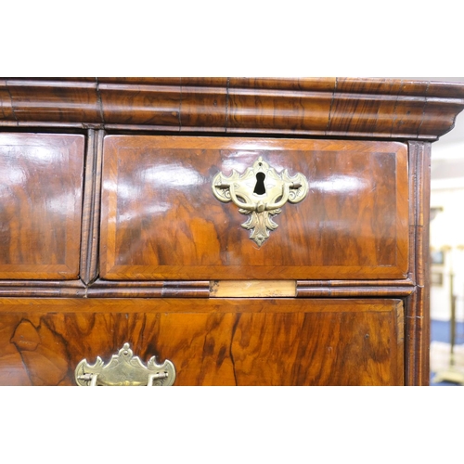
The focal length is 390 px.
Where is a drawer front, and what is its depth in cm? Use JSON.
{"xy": [212, 227], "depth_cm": 38.3}
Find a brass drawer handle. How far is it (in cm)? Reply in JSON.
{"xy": [124, 371], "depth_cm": 37.4}
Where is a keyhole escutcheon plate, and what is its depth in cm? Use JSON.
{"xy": [260, 195], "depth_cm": 38.6}
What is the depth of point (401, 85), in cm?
36.8
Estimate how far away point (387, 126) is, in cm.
39.1
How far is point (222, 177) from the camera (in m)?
0.384
